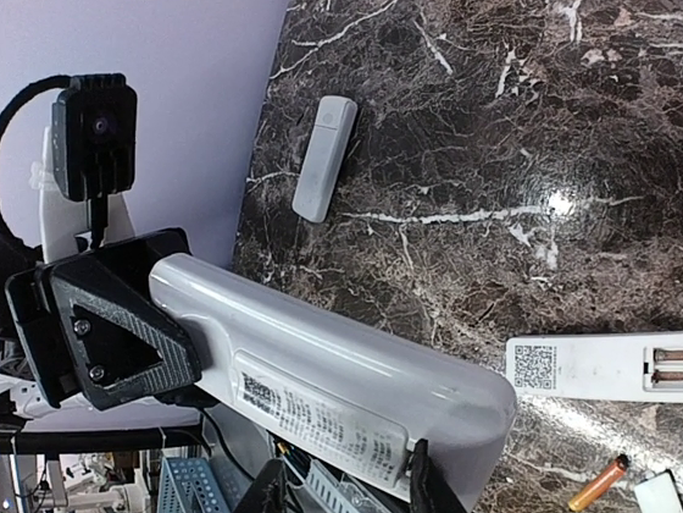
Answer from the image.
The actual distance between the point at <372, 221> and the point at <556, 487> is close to 10.6 inches.
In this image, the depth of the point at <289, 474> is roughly 18.3 inches.
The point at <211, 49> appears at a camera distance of 22.5 inches.
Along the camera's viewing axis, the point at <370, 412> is 3.9 inches out.
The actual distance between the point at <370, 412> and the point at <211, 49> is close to 24.7 inches.
